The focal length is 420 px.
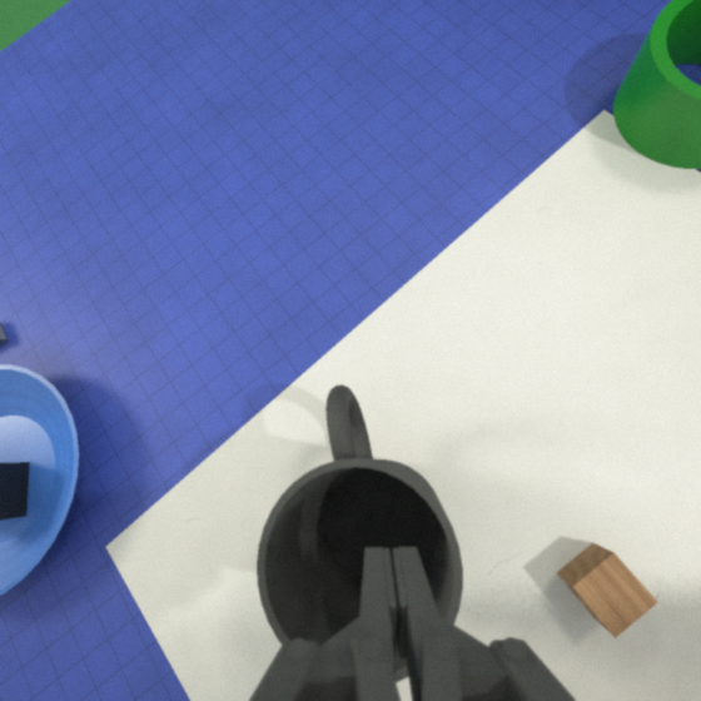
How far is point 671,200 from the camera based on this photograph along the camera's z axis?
26.3 centimetres

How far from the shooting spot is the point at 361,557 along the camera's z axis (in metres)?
0.236

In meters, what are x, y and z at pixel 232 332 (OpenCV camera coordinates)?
(-0.083, -0.013, 0.291)

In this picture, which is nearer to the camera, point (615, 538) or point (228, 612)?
point (615, 538)

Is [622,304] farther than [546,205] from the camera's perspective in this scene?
No

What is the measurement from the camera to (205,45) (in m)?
0.366

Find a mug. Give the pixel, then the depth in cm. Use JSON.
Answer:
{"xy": [339, 531], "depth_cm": 24.1}

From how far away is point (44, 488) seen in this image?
0.915ft

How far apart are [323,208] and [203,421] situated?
17.3cm

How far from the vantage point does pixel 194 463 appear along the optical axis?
0.888 feet

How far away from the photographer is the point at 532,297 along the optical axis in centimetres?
26.2

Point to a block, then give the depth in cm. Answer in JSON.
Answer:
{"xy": [606, 588], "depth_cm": 19.5}

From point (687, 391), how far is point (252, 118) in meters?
0.358

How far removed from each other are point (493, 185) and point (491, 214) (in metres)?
0.023

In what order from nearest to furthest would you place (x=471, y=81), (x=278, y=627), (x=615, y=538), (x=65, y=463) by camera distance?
1. (x=278, y=627)
2. (x=615, y=538)
3. (x=65, y=463)
4. (x=471, y=81)

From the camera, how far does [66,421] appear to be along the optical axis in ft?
0.888

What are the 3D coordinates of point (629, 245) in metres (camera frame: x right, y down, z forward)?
(0.175, -0.066, 0.260)

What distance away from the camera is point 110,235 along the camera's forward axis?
329 millimetres

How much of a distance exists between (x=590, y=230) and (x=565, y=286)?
42mm
